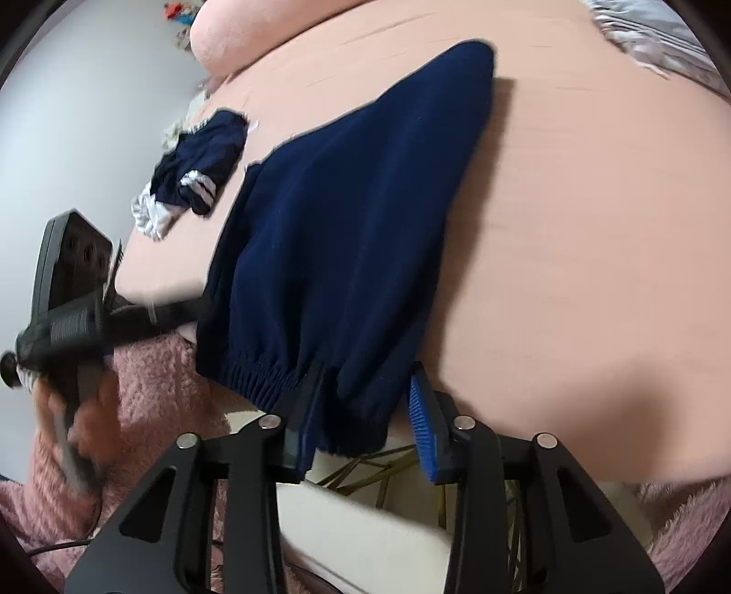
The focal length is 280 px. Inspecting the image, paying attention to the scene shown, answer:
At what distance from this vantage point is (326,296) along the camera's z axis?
0.493ft

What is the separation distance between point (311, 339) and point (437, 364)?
0.07 m

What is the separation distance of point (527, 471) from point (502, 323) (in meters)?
0.07

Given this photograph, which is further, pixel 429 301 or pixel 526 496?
pixel 429 301

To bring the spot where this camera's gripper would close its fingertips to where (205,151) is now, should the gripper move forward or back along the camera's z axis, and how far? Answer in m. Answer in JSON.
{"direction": "forward", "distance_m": 0.189}

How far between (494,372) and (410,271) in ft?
0.19

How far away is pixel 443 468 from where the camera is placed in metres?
0.06

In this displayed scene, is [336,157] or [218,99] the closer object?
[336,157]

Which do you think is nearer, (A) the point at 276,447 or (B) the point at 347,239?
(A) the point at 276,447

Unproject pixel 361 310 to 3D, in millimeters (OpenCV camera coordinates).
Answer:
(-1, 5, 129)

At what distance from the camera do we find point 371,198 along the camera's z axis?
14.8 cm

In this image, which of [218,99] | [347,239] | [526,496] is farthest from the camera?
[218,99]

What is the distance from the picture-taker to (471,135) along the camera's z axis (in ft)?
0.42

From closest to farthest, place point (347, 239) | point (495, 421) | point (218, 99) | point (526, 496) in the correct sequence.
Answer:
1. point (526, 496)
2. point (495, 421)
3. point (347, 239)
4. point (218, 99)

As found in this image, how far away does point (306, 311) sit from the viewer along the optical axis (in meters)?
0.15

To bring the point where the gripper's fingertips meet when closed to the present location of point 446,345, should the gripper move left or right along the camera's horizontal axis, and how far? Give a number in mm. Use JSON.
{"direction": "right", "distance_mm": 37}

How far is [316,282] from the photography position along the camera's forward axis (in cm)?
15.5

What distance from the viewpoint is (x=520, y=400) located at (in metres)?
0.10

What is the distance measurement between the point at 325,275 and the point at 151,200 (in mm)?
466

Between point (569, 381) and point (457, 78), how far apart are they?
179 mm

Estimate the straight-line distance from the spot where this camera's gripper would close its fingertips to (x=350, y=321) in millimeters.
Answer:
27

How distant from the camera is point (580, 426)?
0.274ft

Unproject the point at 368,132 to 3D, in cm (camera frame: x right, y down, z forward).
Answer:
(0.3, -10.3, 15.1)

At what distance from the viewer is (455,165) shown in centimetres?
12.7

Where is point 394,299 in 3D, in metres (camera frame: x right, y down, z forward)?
(0.013, 0.000, 0.121)

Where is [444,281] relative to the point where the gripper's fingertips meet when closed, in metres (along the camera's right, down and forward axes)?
(0.038, -0.045, 0.004)

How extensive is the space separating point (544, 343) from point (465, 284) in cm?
4.6
